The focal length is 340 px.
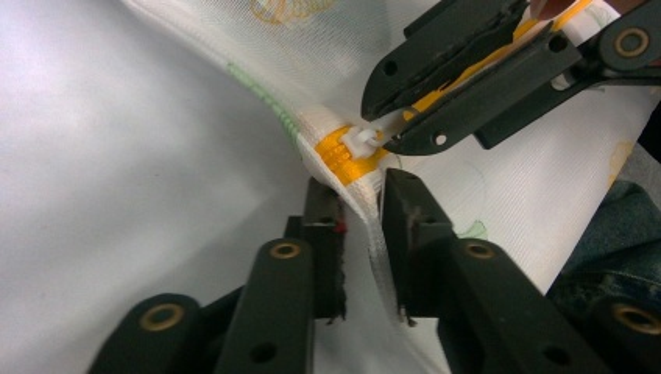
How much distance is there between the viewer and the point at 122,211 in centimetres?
10.1

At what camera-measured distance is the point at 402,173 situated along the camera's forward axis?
0.097 metres

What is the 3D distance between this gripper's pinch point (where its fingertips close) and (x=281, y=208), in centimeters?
2.7

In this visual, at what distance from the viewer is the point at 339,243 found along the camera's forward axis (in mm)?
79

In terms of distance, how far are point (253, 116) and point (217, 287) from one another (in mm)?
59

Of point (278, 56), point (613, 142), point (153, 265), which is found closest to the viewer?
point (153, 265)

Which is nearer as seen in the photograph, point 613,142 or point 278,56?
point 278,56

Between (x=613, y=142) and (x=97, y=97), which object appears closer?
(x=97, y=97)

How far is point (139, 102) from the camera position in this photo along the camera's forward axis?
0.114 meters

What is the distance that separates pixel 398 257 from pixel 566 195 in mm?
133

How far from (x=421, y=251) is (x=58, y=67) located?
0.126 meters

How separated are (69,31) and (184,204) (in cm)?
7.3

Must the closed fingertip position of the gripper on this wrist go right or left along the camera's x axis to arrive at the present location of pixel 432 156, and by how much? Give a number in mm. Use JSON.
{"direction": "right", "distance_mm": 34}

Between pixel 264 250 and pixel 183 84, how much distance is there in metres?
0.079

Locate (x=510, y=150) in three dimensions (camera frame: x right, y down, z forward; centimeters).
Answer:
(8.6, -1.8, 16.2)

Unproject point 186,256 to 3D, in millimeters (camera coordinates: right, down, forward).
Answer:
(-44, 21, 103)

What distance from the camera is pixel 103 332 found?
0.294 ft

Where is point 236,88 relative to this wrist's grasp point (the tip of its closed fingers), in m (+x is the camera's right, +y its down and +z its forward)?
(-0.042, -0.041, 0.002)

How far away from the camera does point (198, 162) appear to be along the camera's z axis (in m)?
0.113

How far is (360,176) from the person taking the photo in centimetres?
9.3

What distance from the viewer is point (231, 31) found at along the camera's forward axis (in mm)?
115

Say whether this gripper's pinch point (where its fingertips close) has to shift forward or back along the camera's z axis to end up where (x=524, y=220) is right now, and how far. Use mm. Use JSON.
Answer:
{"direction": "forward", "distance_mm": 38}

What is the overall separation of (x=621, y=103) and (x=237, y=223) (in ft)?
0.774

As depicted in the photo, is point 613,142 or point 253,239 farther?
point 613,142

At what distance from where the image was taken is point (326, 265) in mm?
74

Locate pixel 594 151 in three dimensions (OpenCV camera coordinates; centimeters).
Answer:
(14.5, -1.9, 18.4)

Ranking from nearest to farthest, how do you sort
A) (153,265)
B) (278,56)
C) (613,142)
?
(153,265) → (278,56) → (613,142)
